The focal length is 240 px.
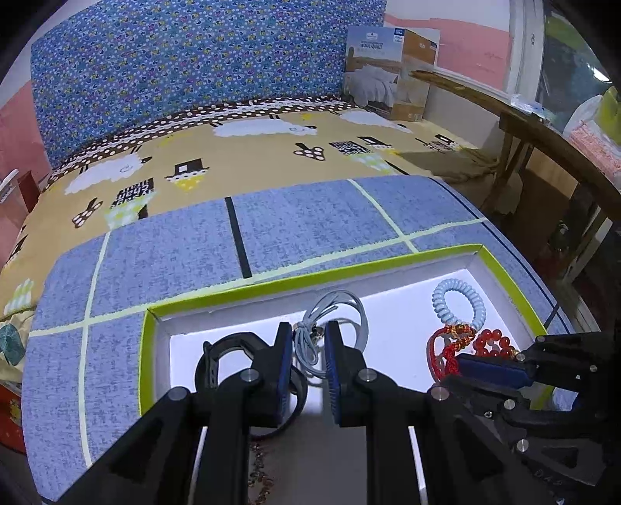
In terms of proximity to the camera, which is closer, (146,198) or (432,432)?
(432,432)

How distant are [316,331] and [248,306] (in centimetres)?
4.5

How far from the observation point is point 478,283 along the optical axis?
19.1cm

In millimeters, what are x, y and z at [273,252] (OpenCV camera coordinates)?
(-28, -12, 200)

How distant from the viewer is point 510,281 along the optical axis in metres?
0.155

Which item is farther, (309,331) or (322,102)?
(322,102)

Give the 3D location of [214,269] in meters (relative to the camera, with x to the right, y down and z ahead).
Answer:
(-0.075, 0.002, 0.185)

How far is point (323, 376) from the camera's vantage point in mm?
127

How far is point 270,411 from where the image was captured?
6.6 cm

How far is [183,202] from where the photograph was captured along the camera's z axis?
0.366m

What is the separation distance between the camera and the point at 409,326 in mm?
158

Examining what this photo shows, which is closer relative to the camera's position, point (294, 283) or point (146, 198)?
point (294, 283)

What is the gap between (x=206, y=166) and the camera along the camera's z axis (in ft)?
1.544

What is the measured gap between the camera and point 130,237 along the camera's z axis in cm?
20.5

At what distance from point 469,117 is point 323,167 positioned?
40.27 inches

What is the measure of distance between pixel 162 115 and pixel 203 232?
1078 millimetres

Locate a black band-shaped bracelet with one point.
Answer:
(217, 349)

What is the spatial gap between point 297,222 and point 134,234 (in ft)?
0.587
